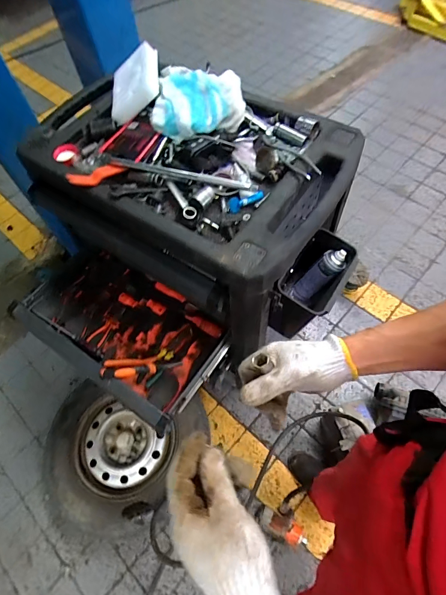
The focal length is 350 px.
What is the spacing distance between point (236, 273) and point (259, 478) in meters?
1.004

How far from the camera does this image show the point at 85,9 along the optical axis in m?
1.101

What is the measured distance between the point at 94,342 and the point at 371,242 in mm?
1443

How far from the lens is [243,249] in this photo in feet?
2.088

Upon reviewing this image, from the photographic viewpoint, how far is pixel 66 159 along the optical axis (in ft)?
2.633

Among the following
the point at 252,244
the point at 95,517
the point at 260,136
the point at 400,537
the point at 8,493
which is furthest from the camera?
the point at 8,493

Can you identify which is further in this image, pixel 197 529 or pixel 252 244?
pixel 252 244

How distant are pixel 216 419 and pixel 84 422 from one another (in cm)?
50.8

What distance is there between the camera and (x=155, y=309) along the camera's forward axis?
0.965 m

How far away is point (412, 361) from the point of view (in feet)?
1.404

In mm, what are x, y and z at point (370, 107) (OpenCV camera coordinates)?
(937, -1205, 2195)

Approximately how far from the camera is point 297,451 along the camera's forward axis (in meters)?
1.343

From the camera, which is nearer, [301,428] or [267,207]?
[267,207]

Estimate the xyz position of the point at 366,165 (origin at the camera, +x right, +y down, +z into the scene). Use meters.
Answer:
(0.866, -0.793, 2.077)

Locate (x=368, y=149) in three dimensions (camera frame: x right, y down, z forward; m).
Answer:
(0.891, -0.909, 2.121)

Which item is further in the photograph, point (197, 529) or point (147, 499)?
point (147, 499)

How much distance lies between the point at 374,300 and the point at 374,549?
134.7 cm

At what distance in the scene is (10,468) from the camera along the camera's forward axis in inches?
54.25

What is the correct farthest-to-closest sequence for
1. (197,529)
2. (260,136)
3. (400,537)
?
(260,136) > (400,537) > (197,529)

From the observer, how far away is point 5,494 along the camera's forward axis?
1333 mm

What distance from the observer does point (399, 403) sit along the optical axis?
1182 mm

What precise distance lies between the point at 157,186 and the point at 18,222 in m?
1.710

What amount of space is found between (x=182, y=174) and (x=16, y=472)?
1.365 m
